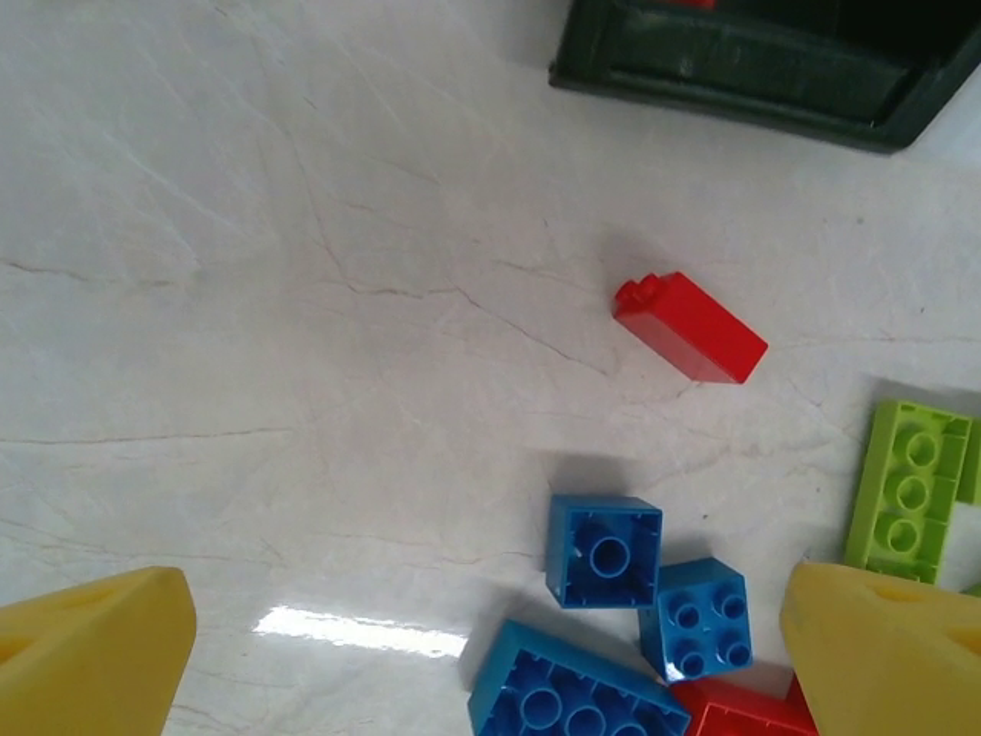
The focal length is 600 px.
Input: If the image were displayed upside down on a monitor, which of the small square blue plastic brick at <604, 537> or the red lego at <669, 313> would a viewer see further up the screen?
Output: the small square blue plastic brick
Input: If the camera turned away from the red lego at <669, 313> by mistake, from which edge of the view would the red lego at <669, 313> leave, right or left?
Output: right
